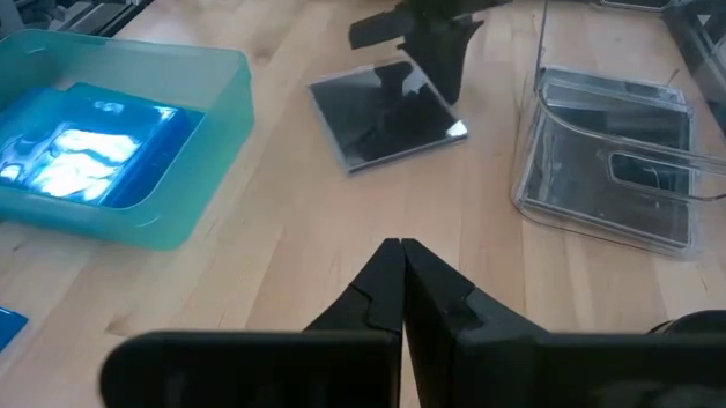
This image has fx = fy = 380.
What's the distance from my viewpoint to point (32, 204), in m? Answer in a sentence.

The depth of point (32, 204) is 0.266 m.

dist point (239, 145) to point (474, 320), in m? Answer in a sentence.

Point (239, 145) and point (474, 320) sit about 0.332 m from each other.

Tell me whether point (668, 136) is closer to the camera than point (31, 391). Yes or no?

No

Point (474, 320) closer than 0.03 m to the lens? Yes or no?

No

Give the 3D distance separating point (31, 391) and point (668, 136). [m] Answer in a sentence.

The segment joining point (31, 391) and point (668, 136) has a length of 0.540 m.

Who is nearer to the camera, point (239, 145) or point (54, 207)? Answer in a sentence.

Comparing point (239, 145) and point (54, 207), the smaller distance from the camera belongs to point (54, 207).

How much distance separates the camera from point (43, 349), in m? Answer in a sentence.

The estimated depth of point (43, 349) from the camera is 0.247 m.

